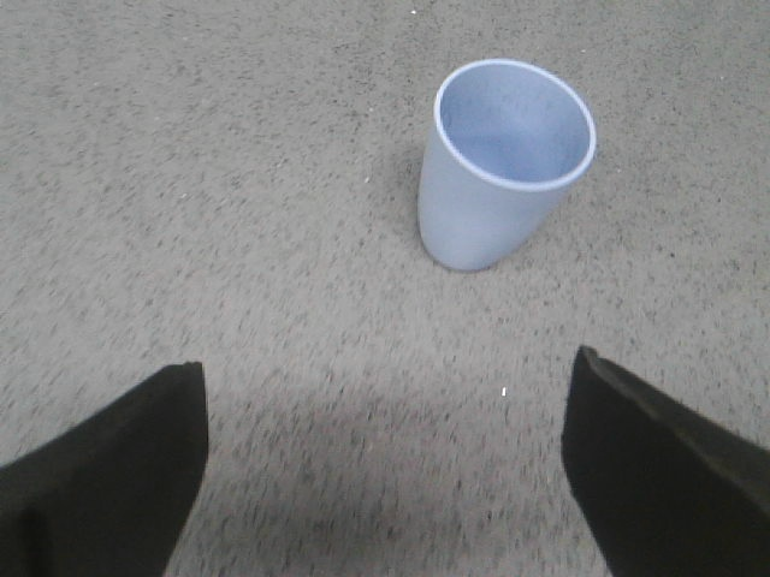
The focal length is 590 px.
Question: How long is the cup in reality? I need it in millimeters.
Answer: 111mm

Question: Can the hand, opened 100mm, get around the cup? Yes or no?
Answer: Yes

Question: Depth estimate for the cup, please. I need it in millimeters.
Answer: 332mm

